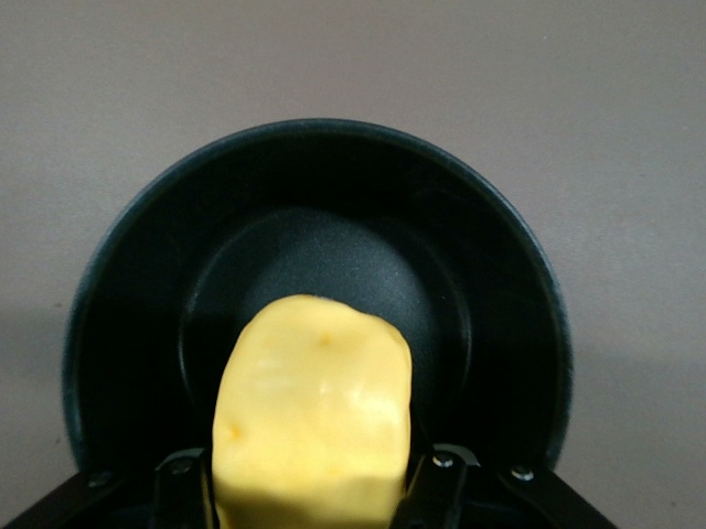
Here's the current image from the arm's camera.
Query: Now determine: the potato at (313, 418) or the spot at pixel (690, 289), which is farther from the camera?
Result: The more distant is the spot at pixel (690, 289).
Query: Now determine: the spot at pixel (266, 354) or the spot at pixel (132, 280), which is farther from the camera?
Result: The more distant is the spot at pixel (132, 280).
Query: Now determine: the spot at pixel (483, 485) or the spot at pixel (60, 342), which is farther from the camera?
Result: The more distant is the spot at pixel (60, 342).
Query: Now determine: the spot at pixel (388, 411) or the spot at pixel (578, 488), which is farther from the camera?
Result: The more distant is the spot at pixel (578, 488).
